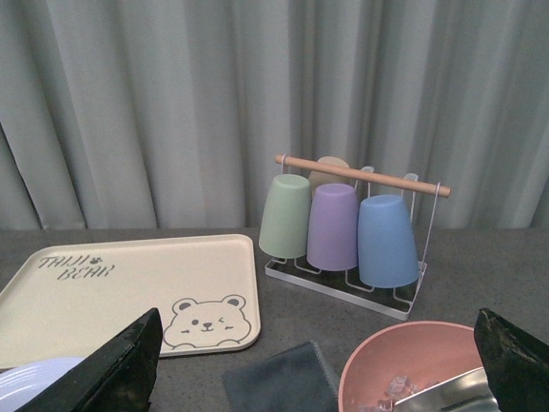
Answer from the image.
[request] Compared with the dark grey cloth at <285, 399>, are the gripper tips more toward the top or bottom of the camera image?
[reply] top
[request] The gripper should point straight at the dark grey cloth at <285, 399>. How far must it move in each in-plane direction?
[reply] 0.3 centimeters to the left / 29.1 centimeters down
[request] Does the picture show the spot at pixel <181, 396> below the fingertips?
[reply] yes
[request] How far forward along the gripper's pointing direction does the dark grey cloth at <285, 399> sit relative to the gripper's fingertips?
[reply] 18.8 centimeters
